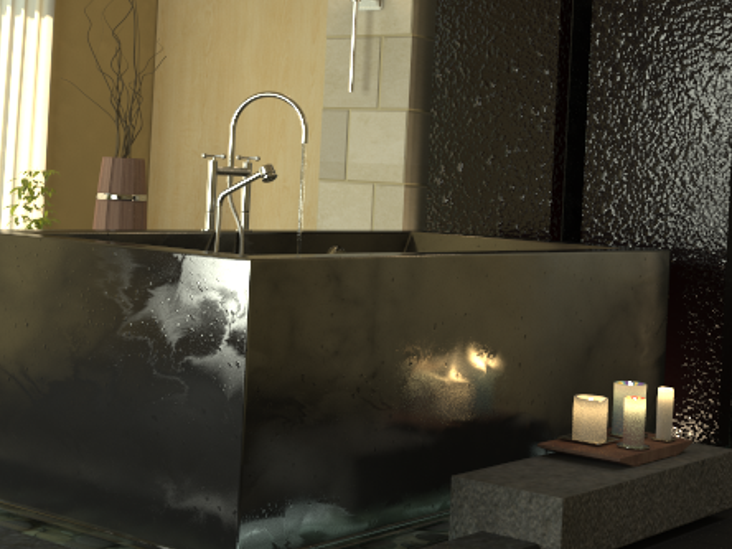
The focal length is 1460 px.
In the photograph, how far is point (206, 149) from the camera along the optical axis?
7165 millimetres

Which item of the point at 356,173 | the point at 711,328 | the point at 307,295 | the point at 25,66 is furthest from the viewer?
the point at 25,66

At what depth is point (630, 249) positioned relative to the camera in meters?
4.87

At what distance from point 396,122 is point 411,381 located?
2354mm

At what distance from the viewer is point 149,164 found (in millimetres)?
7417

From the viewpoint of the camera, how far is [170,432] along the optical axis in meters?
3.51

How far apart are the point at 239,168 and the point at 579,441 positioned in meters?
1.44

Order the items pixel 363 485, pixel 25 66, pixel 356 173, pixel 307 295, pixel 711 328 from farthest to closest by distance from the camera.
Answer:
pixel 25 66, pixel 356 173, pixel 711 328, pixel 363 485, pixel 307 295

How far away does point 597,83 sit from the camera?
5486mm

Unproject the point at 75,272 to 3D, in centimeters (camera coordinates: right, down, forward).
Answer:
(-74, -1, 371)

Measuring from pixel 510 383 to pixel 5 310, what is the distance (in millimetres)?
1440

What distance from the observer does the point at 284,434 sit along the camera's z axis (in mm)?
3487

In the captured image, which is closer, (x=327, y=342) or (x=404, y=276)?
(x=327, y=342)

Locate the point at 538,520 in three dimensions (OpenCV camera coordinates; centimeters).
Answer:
(42, 59, 362)

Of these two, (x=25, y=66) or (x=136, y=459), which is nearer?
(x=136, y=459)

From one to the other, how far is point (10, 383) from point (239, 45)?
3457 millimetres

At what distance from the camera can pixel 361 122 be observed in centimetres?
616

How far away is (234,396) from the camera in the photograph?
133 inches

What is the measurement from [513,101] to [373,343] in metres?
2.23

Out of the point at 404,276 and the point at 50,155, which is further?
the point at 50,155

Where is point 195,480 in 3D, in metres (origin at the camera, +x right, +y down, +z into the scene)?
(-0.40, 0.48, 3.46)

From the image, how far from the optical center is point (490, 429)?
4.20 meters

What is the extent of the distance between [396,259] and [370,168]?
239cm
